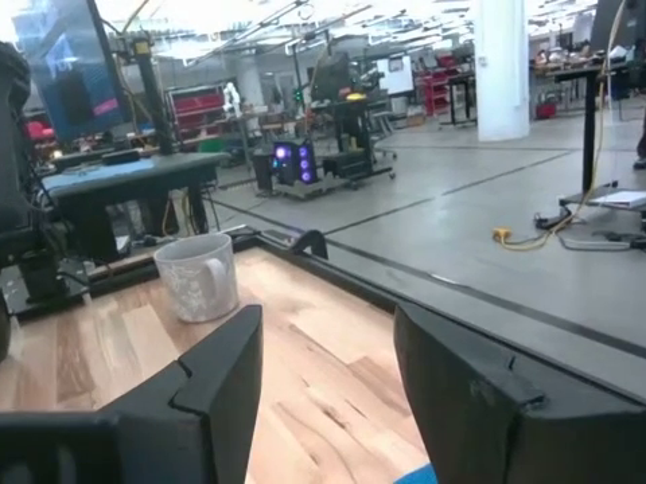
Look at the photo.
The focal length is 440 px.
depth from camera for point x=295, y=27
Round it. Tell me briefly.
I'd say 5.2m.
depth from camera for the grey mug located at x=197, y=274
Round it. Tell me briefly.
I'd say 0.5m.
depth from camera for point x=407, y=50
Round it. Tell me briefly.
I'd say 5.7m.
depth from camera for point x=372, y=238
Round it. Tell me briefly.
I'd say 3.3m.
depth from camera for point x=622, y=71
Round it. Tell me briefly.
I'd say 2.6m.
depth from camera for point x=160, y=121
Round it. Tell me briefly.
I'd say 1.5m.
